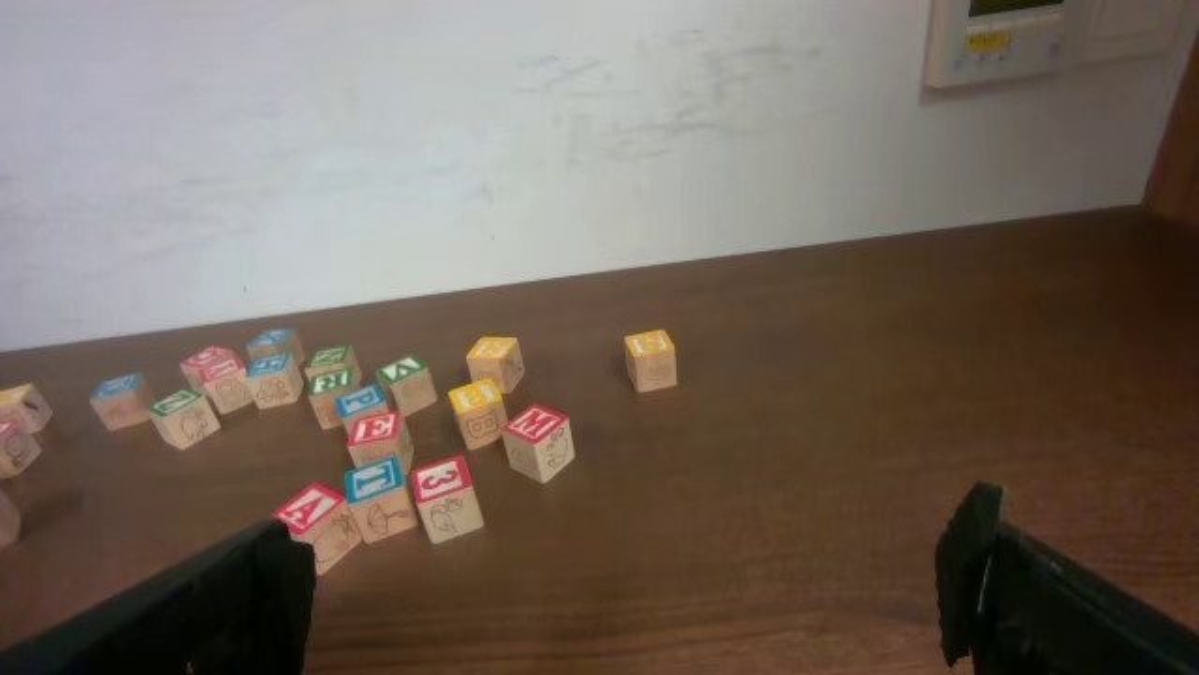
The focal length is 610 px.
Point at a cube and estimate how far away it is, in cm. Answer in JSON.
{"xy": [377, 490], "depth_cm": 33.0}
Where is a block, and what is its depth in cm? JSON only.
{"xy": [443, 490], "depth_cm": 32.6}
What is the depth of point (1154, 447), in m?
0.33
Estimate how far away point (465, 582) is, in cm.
30.8
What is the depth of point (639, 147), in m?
0.57
